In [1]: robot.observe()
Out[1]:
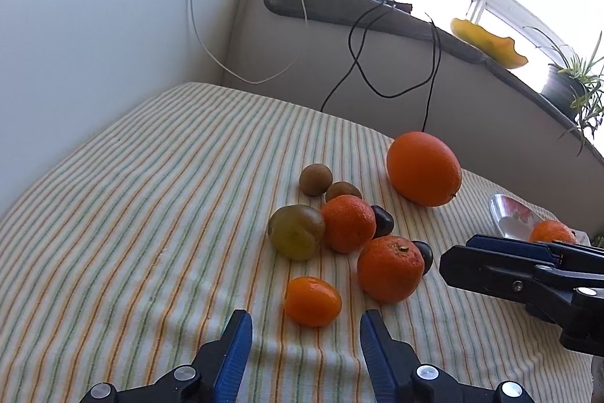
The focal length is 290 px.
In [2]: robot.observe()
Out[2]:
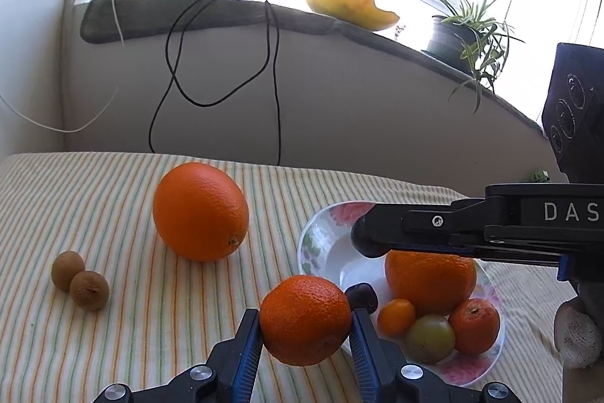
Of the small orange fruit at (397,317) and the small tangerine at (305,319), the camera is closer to the small tangerine.
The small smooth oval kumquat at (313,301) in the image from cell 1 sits 13.4 centimeters from the camera.
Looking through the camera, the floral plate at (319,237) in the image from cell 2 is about 21.3 centimeters away.
